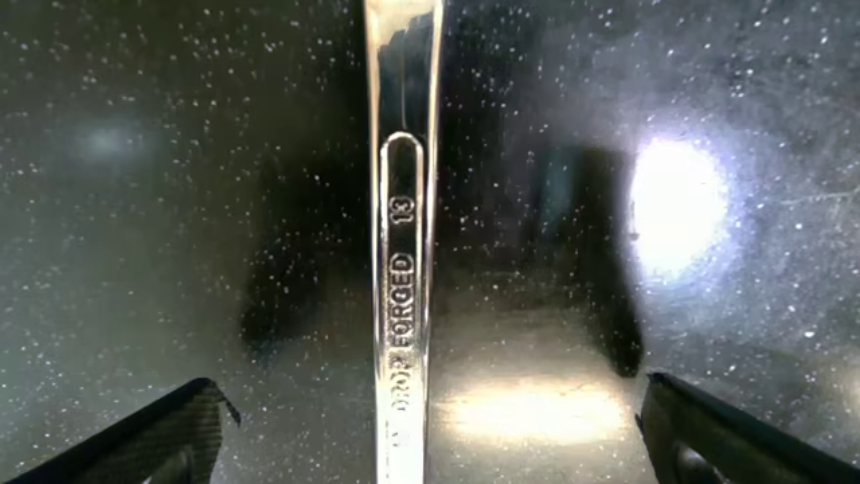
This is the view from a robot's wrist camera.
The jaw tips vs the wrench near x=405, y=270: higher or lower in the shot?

lower

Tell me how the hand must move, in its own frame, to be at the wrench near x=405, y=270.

left: 0.004 metres / up: 0.029 metres / forward: 0.010 metres

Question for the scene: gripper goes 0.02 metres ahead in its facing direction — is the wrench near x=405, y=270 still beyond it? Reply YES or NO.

NO

